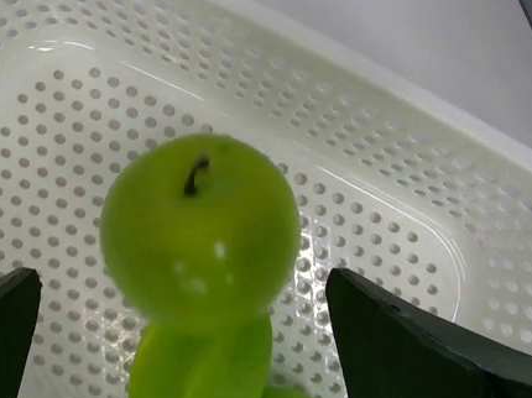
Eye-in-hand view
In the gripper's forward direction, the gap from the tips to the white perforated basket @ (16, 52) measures 16.1 cm.
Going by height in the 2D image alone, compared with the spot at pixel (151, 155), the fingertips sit lower.
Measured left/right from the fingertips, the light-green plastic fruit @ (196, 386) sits 0.5 cm to the right.
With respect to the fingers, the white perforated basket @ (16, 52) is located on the left.
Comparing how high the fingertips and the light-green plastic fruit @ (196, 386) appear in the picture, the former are higher.
